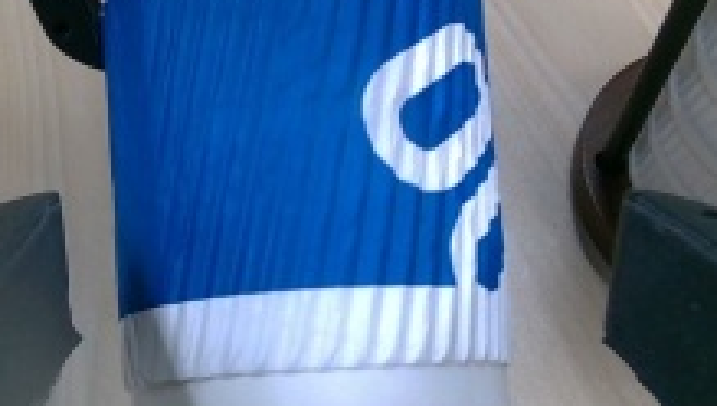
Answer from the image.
What depth would a depth sensor at the camera report for the cup @ (x=286, y=106)? Answer in inches.
Answer: Measured from the camera, the cup @ (x=286, y=106) is 2.9 inches away.
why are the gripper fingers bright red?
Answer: they aren't, they're dark grey
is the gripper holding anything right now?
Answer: No, the jaws are open with a visible gap on either side of the cup.
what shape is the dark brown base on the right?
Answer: round, like a disc
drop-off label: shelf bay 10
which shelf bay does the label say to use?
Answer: bay 10
